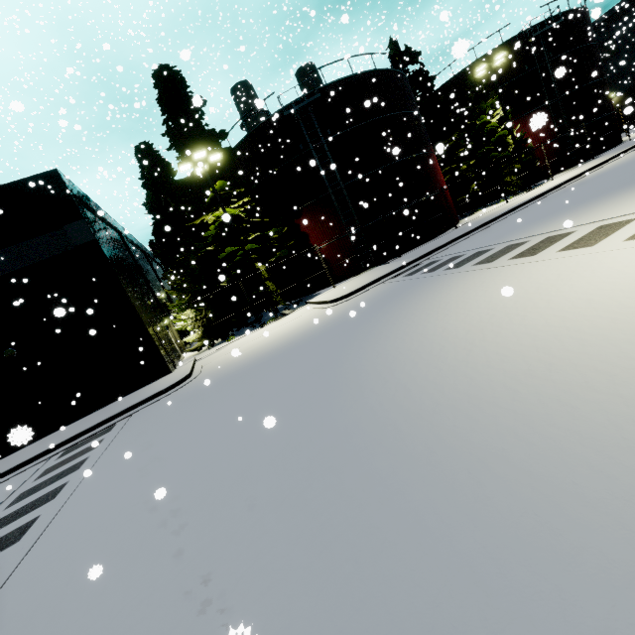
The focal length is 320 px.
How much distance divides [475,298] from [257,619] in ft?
23.2

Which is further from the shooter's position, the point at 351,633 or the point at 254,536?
the point at 254,536

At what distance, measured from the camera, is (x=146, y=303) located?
805 inches

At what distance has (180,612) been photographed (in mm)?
2922

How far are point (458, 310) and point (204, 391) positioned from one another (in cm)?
822

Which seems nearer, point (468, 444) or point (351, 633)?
point (351, 633)

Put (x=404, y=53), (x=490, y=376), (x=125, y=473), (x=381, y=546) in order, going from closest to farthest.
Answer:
(x=381, y=546) < (x=490, y=376) < (x=125, y=473) < (x=404, y=53)

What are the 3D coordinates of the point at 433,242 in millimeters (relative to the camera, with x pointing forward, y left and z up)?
(21469, -7816, 5065)

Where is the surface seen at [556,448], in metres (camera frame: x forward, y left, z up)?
(2.80, -2.10, -1.16)

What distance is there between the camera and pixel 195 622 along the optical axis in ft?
9.04

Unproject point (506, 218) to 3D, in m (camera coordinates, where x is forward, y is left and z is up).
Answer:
(17.55, -10.45, 5.46)

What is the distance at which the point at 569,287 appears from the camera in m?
5.78

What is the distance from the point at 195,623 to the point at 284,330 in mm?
12466

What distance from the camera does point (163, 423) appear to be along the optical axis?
9219mm

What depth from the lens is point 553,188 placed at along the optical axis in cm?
1947

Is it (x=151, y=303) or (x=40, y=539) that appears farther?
(x=151, y=303)

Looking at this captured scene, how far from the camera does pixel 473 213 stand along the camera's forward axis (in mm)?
28078

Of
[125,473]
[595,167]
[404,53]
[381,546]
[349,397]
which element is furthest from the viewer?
[404,53]

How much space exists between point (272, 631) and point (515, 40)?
131ft

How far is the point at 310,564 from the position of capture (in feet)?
9.15

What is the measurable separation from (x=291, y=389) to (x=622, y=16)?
6962 cm

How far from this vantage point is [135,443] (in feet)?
28.1

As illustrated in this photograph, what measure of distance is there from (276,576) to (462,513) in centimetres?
172
